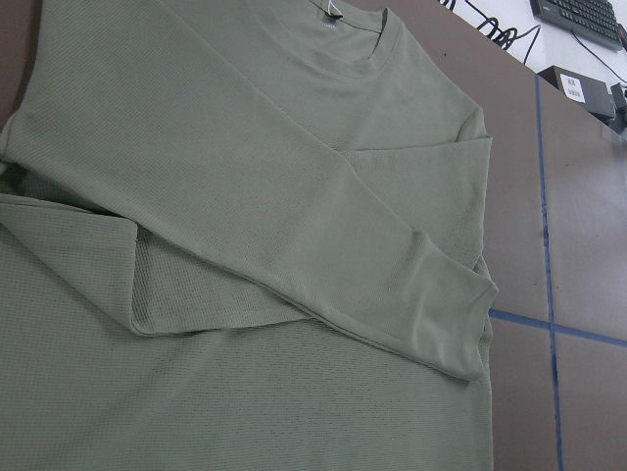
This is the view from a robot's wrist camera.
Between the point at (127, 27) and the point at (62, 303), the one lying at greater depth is the point at (127, 27).
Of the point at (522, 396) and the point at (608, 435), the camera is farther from the point at (608, 435).
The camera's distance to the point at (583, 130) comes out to 786 mm.
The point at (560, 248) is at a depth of 659 mm.
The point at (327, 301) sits 400 mm from the camera.
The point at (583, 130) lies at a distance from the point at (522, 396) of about 499 mm.
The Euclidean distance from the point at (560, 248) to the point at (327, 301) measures 433 mm.
